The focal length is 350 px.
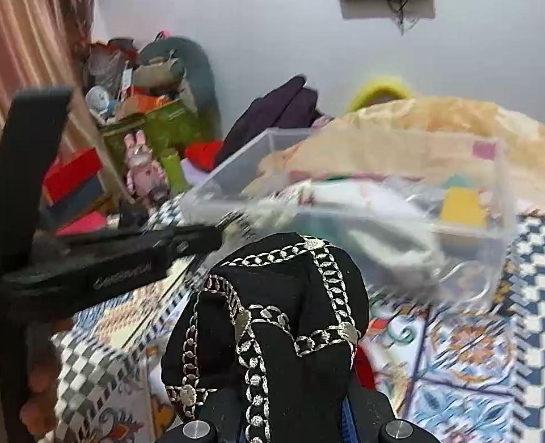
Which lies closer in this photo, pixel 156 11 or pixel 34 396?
pixel 34 396

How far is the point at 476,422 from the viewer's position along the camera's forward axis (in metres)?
0.150

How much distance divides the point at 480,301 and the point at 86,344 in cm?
33.5

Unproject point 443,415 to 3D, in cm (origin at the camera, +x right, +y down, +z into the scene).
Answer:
(9.8, 10.8, 16.1)

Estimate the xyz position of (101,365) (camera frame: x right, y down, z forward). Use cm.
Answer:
(-14.9, 11.7, 25.7)

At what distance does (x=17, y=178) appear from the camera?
4.57 inches

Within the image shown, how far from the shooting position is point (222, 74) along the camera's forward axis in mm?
1803

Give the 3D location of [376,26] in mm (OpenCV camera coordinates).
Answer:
(442, -897, 1361)

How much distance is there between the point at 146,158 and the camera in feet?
3.820

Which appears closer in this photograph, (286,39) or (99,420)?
(99,420)

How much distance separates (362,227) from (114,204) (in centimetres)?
123.8

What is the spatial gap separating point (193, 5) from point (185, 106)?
595 mm

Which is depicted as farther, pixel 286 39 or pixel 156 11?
pixel 156 11

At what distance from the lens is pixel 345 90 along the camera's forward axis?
1594 millimetres

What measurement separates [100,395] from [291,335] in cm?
22.1

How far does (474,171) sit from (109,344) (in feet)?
1.247

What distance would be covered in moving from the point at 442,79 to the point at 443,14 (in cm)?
31.3

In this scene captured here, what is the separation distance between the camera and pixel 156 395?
22.1 cm

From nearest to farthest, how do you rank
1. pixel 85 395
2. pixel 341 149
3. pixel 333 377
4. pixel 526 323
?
1. pixel 333 377
2. pixel 526 323
3. pixel 85 395
4. pixel 341 149

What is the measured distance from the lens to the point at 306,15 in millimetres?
1461

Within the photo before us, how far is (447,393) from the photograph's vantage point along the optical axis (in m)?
0.172

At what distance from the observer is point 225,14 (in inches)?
62.89

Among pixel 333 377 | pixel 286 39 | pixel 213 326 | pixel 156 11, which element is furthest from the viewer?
pixel 156 11
